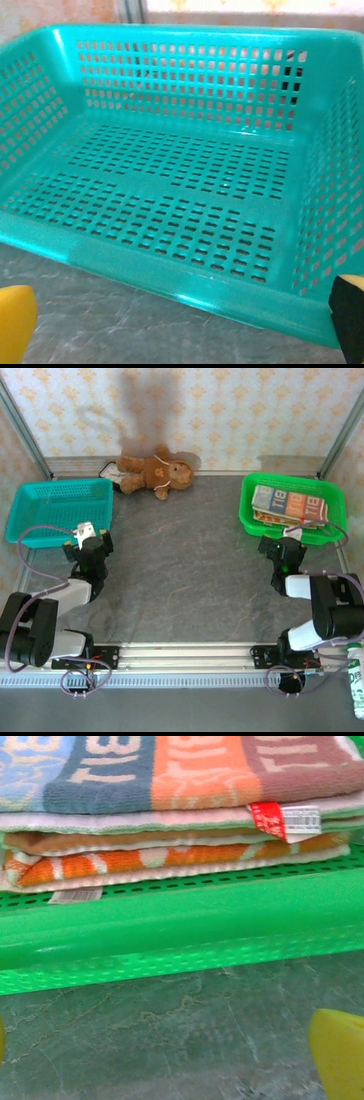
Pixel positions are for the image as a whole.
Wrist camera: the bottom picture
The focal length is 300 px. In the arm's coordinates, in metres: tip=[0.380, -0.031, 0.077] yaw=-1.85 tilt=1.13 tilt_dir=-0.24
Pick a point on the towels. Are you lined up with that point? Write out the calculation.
Towels: pixel (151, 805)
Going straight down, the gripper lands at: (165, 1068)
Error right in the image ≈ -0.002 m
Error up in the image ≈ 0.125 m
Image right, in the arm's axes = (cos(yaw), sin(yaw)) = (cos(-1.85), sin(-1.85)) = (-0.276, -0.961)
Image up, in the arm's axes = (-sin(yaw), cos(yaw)) = (0.961, -0.276)
Move = error right × image right + error up × image up = -0.002 × (-0.276, -0.961) + 0.125 × (0.961, -0.276) = (0.121, -0.033) m
Target = tip + move = (0.380, -0.031) + (0.121, -0.033) = (0.501, -0.064) m
Length of the move = √(0.121² + (-0.033)²) = 0.125 m
Lined up (within 0.02 m)? 0.125 ≥ 0.02, so no
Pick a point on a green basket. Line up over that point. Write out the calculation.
Green basket: pixel (137, 937)
Going straight down, the gripper lands at: (165, 1068)
Error right in the image ≈ -0.002 m
Error up in the image ≈ 0.010 m
Image right, in the arm's axes = (cos(yaw), sin(yaw)) = (cos(-1.85), sin(-1.85)) = (-0.276, -0.961)
Image up, in the arm's axes = (-sin(yaw), cos(yaw)) = (0.961, -0.276)
Move = error right × image right + error up × image up = -0.002 × (-0.276, -0.961) + 0.010 × (0.961, -0.276) = (0.010, -0.001) m
Target = tip + move = (0.380, -0.031) + (0.010, -0.001) = (0.390, -0.032) m
Length of the move = √(0.010² + (-0.001)²) = 0.010 m
Lined up already (within 0.02 m)? 0.010 < 0.02, so yes
